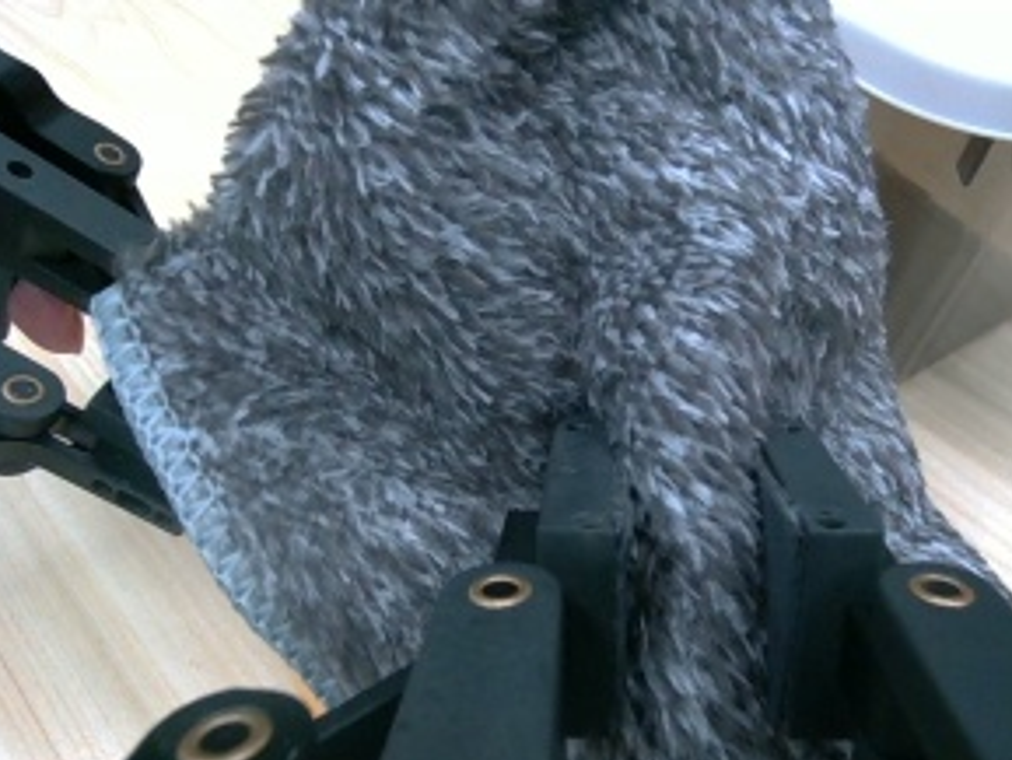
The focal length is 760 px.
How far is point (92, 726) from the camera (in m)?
0.194
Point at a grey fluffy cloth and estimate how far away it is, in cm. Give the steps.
Location: (572, 264)
Edges: (131, 420), (901, 420)
Size in the image = 901 - 131 = 770 px
Real size ≈ 10.1 cm
Distance = focal length · real size / size in the image = 760 · 10.1 / 770 = 10.0 cm
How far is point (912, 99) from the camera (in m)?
0.154
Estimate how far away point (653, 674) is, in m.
0.076
